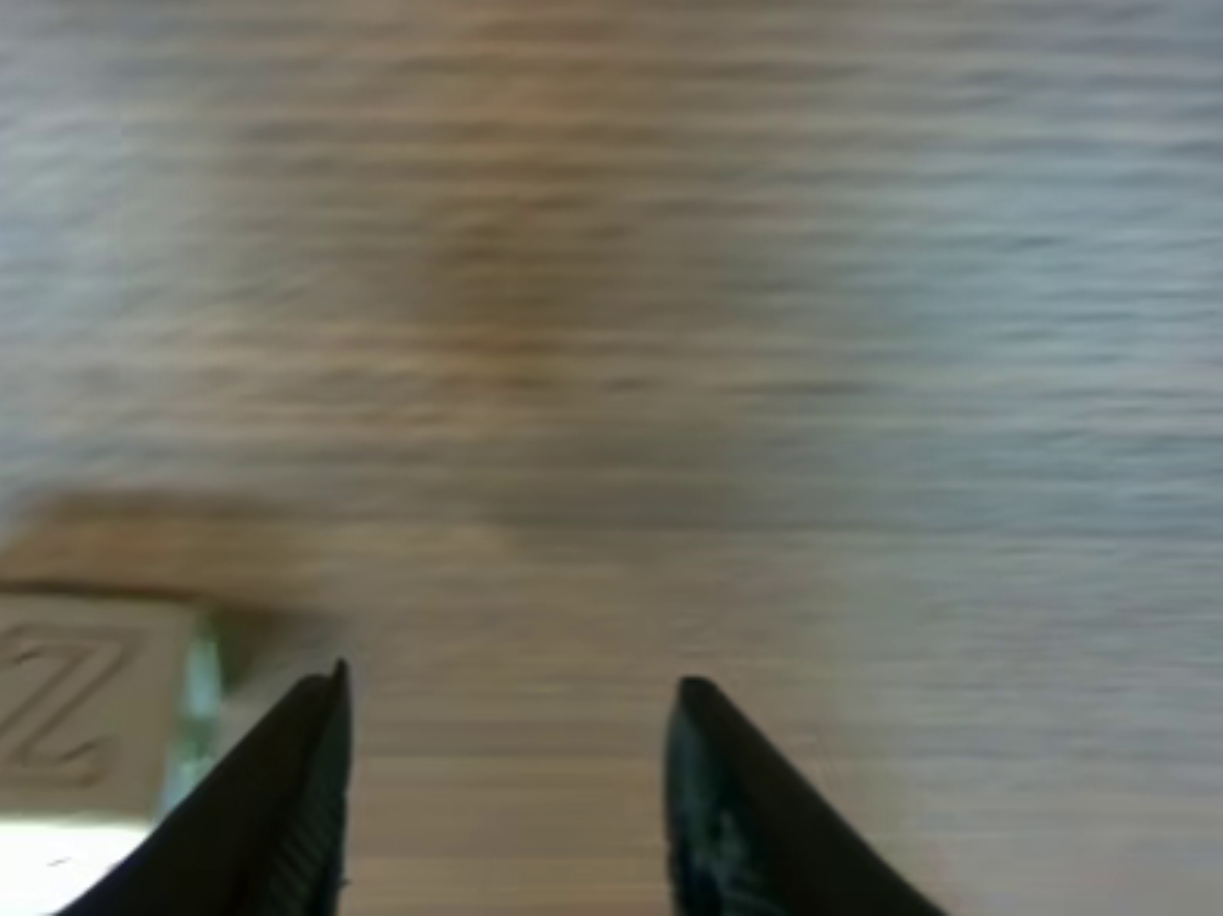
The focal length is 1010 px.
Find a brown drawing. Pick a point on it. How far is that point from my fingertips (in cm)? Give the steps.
Where the fingertips would meet: pixel (507, 724), depth ≈ 9.5 cm
Brown drawing: pixel (17, 756), depth ≈ 11.1 cm
Forward = object depth - fingertip depth = 11.1 - 9.5 = 1.6 cm
Right of the fingertips ≈ -5.5 cm
Down from the fingertips ≈ 1.0 cm
Total distance = √(forward² + right² + down²) = √(1.6² + (-5.5)² + 1.0²) = 5.8 cm
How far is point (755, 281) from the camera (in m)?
0.092
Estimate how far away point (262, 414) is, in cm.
10.4
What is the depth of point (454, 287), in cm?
9.2
